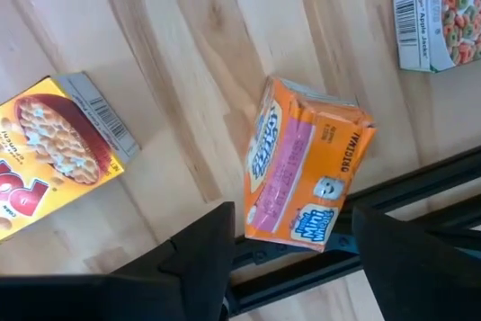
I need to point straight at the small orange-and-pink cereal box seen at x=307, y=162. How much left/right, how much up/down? Right 0.6cm; up 1.4cm.
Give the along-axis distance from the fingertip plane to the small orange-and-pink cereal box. Roughly 2.1cm.
